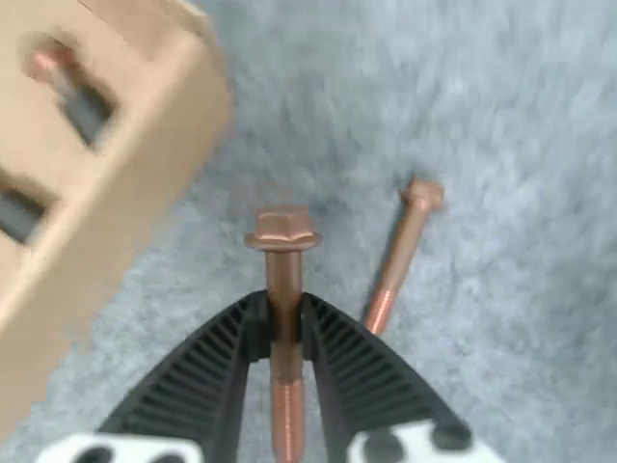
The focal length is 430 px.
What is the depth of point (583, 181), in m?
0.194
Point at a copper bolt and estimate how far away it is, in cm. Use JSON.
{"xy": [422, 195], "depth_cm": 17.9}
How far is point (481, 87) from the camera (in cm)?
19.4
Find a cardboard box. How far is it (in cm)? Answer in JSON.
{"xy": [106, 192], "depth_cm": 13.1}
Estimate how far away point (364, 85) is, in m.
0.193
